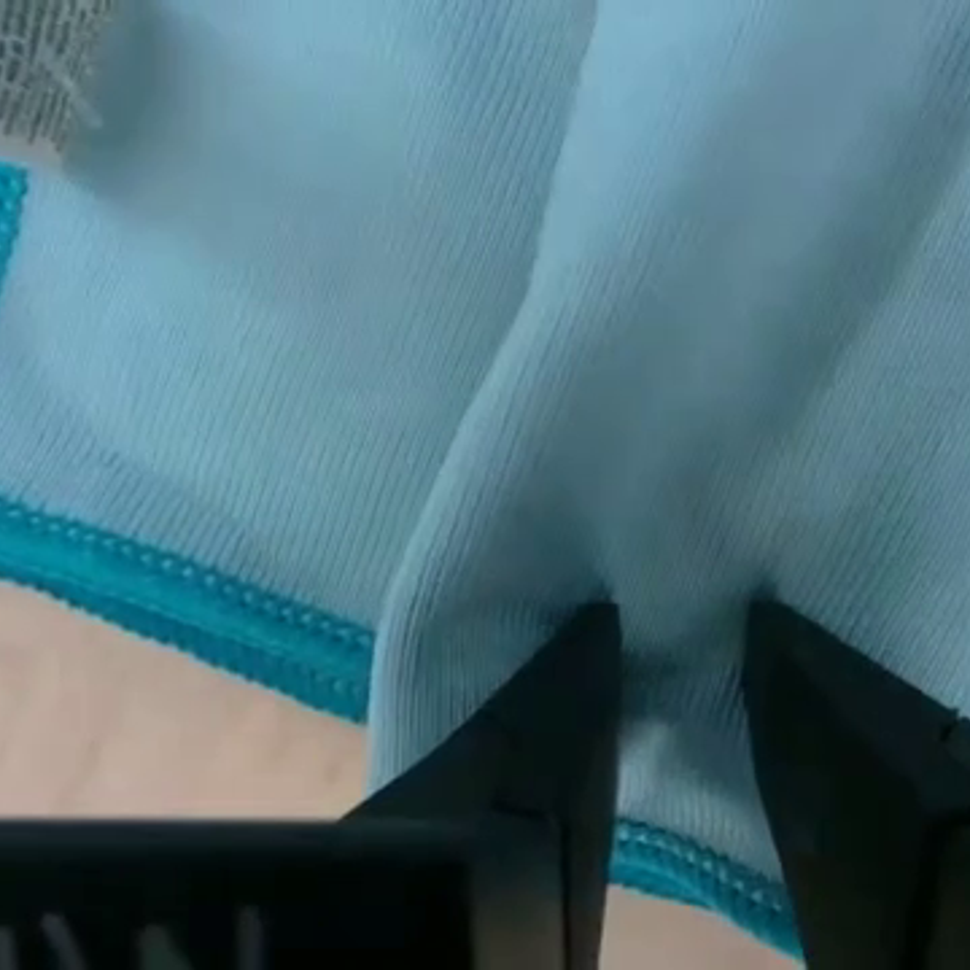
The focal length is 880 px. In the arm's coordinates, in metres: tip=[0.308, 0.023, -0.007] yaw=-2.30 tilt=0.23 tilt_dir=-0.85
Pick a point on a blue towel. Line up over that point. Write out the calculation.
Blue towel: at (793, 354)
Spot straight below the gripper: (665, 646)
Gap right in the picture ≈ 0.014 m
Gap up in the picture ≈ 0.037 m
Picture right, in the arm's axes = (cos(yaw), sin(yaw)) = (cos(-2.30), sin(-2.30)) = (-0.666, -0.746)
Picture up, in the arm's axes = (-sin(yaw), cos(yaw)) = (0.746, -0.666)
Move = gap right · picture right + gap up · picture up = 0.014 · (-0.666, -0.746) + 0.037 · (0.746, -0.666) = (0.018, -0.035) m
New position = tip + move = (0.308, 0.023) + (0.018, -0.035) = (0.326, -0.012) m
Distance to move = √(0.018² + (-0.035)²) = 0.039 m
Already lined up (within 0.02 m)? 0.039 ≥ 0.02, so no
